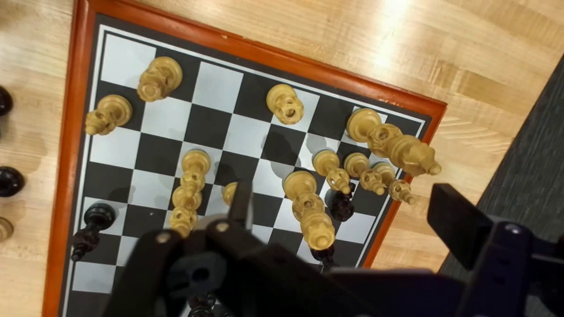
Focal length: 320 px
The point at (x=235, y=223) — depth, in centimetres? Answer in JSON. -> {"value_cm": 11.8}
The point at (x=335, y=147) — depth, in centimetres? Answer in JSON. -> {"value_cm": 34.7}
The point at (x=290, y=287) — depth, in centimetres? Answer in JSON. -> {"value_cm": 8.0}
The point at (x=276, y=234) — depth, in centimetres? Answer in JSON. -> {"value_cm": 37.4}
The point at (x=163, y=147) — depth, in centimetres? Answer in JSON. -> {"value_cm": 31.6}
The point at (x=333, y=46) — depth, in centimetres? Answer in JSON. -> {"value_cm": 32.7}
